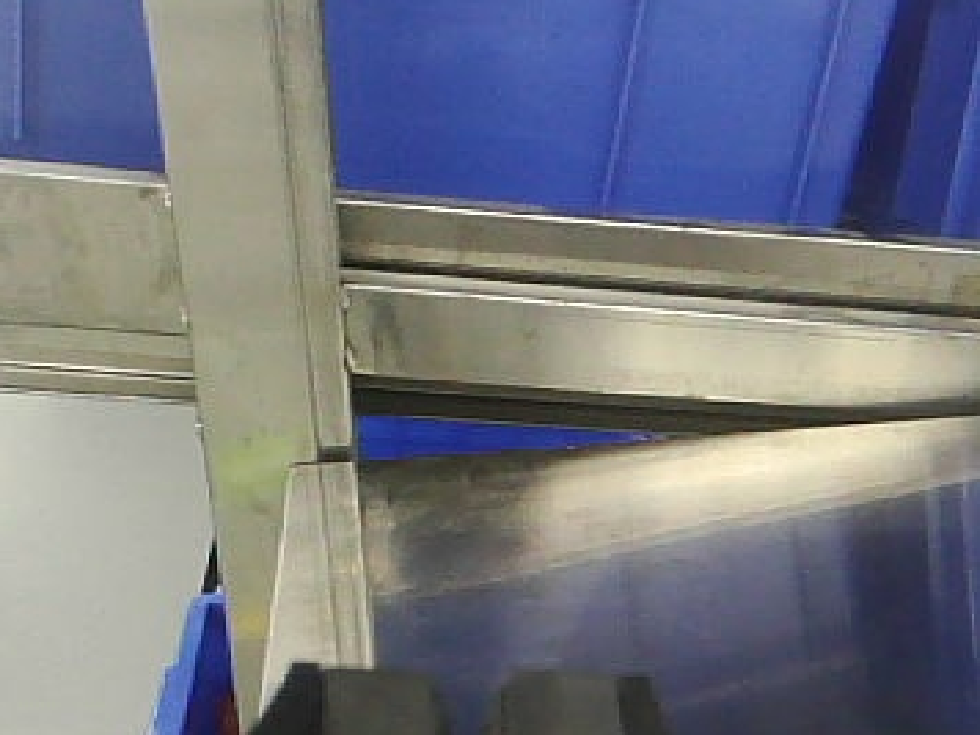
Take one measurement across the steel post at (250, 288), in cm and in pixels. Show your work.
Physical span ≈ 6.2 cm
Opposite edges: (184, 297), (340, 276)
Span in the image = √((340 − 184)² + (297 − 276)²) = 157 px
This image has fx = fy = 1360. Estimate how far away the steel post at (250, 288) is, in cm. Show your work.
Depth = focal length × physical span ÷ span in the image = 1360 × 6.2 ÷ 157 = 53.7 cm
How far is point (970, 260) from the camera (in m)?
0.604
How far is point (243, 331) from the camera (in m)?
0.543
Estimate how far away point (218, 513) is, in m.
0.568
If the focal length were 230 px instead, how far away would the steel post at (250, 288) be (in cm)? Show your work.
Depth = focal length × physical span ÷ span in the image = 230 × 6.2 ÷ 157 = 9.1 cm
